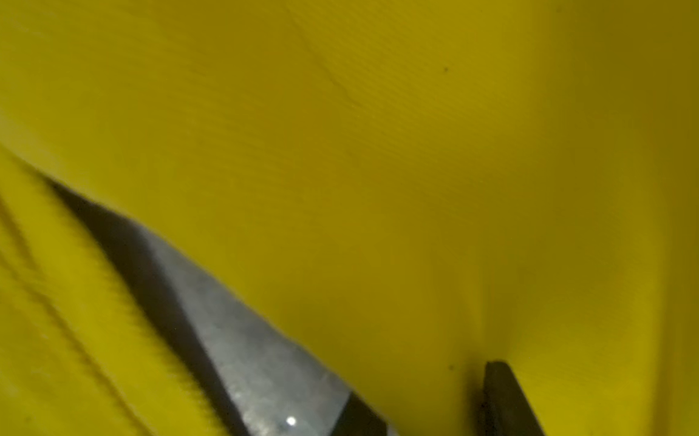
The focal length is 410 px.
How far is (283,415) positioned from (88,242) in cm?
5.3

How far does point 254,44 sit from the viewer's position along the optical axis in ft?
0.243

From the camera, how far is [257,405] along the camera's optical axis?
0.102 meters

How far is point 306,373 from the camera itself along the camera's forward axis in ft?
0.329

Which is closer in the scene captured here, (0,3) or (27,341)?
(0,3)

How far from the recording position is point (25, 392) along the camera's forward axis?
3.69 inches

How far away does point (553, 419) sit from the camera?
0.350 ft

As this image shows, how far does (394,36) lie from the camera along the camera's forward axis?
2.95 inches

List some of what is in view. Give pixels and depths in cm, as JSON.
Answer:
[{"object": "yellow cloth", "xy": [405, 52], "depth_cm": 7.6}]

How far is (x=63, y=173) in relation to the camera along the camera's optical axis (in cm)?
7.9

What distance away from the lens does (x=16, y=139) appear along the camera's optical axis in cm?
7.7

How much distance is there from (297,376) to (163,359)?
2.7 centimetres

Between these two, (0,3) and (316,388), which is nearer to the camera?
(0,3)

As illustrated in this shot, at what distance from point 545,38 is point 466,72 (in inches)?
0.76

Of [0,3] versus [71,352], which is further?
[71,352]

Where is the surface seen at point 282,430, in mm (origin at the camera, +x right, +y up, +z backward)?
(-14, -44, -105)

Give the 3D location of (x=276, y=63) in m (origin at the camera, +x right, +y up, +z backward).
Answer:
(-0.013, 0.027, -0.075)

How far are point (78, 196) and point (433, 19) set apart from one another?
0.234ft
